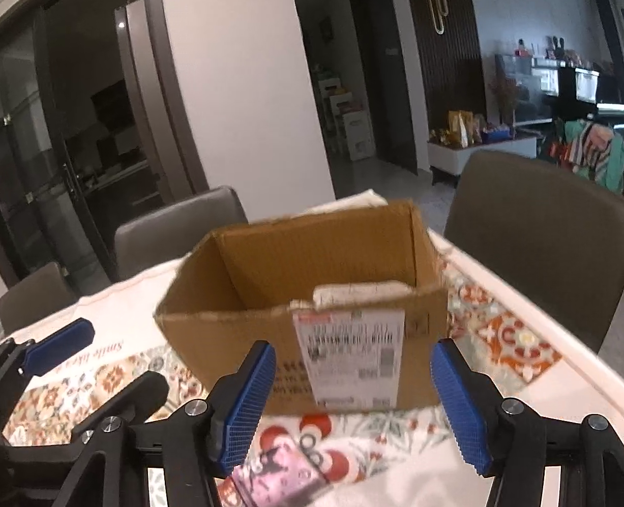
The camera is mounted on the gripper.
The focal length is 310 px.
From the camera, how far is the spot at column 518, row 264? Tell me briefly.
Approximately 405 mm.
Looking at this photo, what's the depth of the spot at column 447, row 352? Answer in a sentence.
That's 92 mm.
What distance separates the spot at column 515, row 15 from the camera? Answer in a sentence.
Its depth is about 1882 mm.
